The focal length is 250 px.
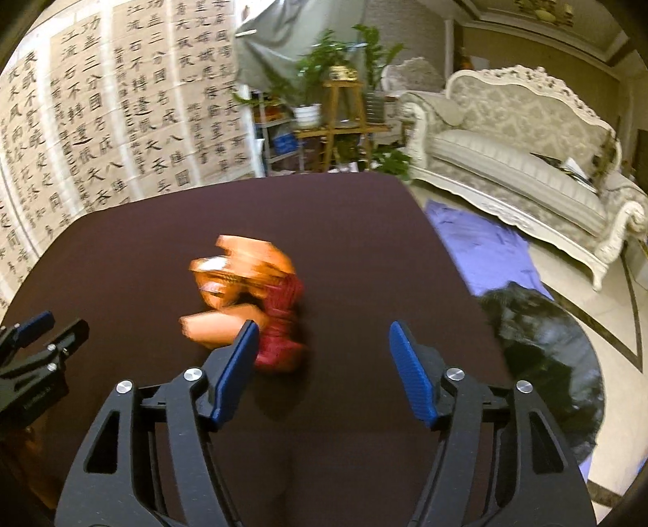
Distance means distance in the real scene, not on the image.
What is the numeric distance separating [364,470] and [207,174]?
1.26 m

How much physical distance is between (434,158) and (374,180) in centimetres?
138.0

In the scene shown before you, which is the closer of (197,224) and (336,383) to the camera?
(336,383)

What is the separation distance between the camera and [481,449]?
10.1 centimetres

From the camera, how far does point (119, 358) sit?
0.15 m

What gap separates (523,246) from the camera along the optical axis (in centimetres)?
114.6

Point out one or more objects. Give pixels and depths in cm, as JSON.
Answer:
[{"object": "worktop", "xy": [357, 227], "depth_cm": 27.8}, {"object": "crumpled wrappers", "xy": [255, 262], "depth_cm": 17.6}]

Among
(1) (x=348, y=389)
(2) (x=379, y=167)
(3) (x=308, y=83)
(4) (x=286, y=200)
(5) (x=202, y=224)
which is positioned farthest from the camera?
(2) (x=379, y=167)

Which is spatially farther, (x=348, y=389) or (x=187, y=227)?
(x=187, y=227)

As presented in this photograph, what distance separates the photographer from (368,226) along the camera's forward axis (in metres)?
0.28

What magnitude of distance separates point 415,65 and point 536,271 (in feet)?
10.52

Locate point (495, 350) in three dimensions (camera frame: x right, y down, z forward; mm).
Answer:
(133, 67, 153)

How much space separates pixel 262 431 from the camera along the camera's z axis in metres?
0.12

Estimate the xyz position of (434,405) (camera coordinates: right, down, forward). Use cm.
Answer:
(3.3, 4.3, 6.2)

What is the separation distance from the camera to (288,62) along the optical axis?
1028 mm

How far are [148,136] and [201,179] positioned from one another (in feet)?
1.15

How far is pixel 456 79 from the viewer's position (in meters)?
1.53

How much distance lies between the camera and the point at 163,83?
0.69 m
